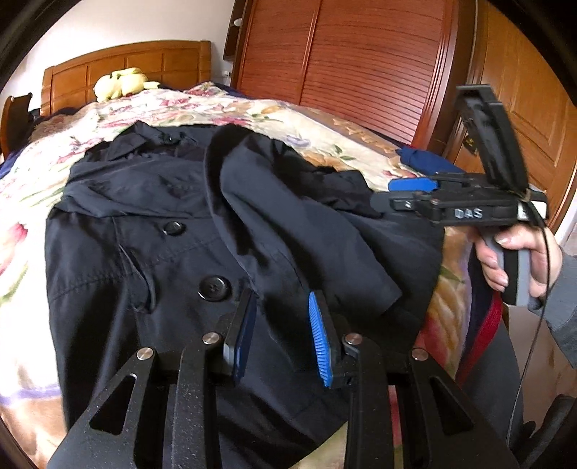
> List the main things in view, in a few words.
Bed, black coat, yellow plush toy, wooden doors, hand-held device, hand
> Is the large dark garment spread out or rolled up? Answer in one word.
Spread
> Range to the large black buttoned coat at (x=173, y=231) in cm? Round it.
about 21 cm
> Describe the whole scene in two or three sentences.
A black garment with large buttons lies across a bed with a floral cover and a wooden headboard, where a yellow soft toy rests. On the right, a hand holds a black device, and there are wooden doors behind it. The black and blue jaws of a gripper reach in from the bottom edge.
